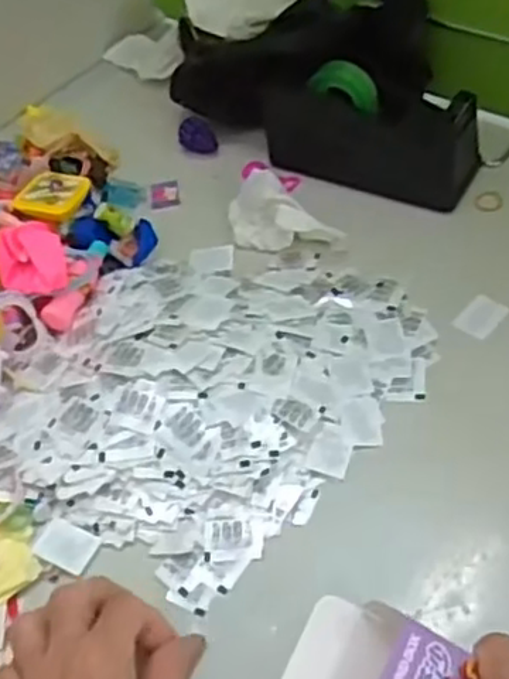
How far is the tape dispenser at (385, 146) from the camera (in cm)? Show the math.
Opposite edges: (268, 145), (480, 152)
Physical size ≈ 15.2 cm
Size in pixels = √((480 - 268)² + (152 - 145)²) = 212 px
Focal length ≈ 840 px
Distance = focal length × physical size / size in pixels = 840 × 15.2 / 212 = 60.2 cm
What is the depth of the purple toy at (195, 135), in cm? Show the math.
Opposite edges: (177, 136), (217, 136)
Physical size ≈ 3.2 cm
Size in pixels = 217 - 177 = 40 px
Distance = focal length × physical size / size in pixels = 840 × 3.2 / 40 = 67.2 cm
